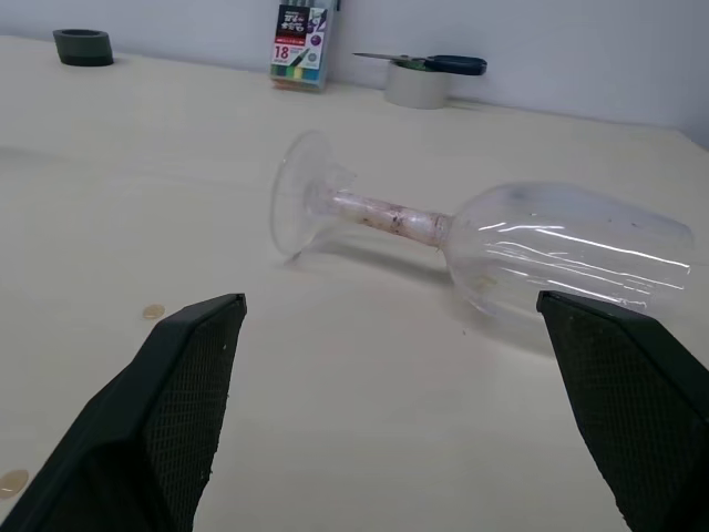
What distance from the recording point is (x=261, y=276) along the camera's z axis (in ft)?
0.724

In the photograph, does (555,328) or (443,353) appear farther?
(443,353)

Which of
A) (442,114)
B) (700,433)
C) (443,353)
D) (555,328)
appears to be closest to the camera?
(700,433)

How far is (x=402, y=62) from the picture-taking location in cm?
56.7

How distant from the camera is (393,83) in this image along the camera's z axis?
55.7cm

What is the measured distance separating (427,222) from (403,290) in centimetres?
4.0

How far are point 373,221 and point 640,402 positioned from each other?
183 mm

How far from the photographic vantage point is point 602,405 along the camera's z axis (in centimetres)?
7.9

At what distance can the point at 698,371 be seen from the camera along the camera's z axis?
0.215ft

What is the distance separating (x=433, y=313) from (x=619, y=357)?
13.3cm

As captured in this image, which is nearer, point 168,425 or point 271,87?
point 168,425

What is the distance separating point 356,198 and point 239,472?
163 millimetres

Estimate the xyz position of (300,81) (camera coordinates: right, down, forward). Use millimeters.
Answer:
(-61, -238, 558)

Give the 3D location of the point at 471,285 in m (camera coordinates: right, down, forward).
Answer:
(0.062, 0.009, 0.220)

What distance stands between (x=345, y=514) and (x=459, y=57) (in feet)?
1.913

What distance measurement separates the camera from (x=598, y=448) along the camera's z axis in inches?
3.13

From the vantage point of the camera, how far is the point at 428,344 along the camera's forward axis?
0.192m

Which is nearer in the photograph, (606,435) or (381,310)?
(606,435)

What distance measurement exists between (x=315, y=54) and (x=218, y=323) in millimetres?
542

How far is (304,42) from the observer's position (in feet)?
1.801

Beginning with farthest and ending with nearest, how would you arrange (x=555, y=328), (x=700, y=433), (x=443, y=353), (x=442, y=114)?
(x=442, y=114) > (x=443, y=353) > (x=555, y=328) > (x=700, y=433)

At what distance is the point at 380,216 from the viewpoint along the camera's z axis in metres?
0.240

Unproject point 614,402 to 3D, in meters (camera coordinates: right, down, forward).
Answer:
(0.046, 0.024, 0.075)
